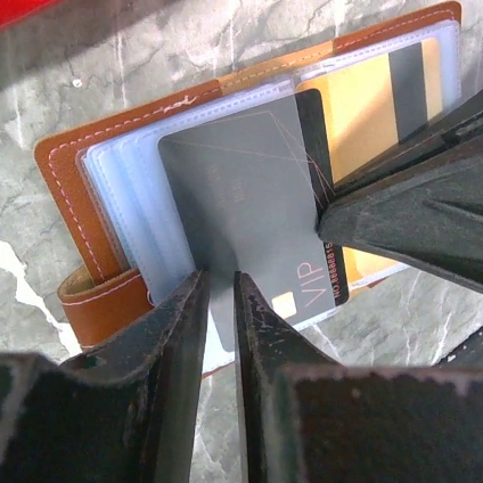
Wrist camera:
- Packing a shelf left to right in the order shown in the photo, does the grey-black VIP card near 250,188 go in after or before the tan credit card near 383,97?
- Before.
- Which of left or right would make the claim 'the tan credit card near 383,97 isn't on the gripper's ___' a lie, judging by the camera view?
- Right.
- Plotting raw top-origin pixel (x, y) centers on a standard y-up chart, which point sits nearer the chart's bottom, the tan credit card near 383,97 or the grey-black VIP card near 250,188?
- The tan credit card.
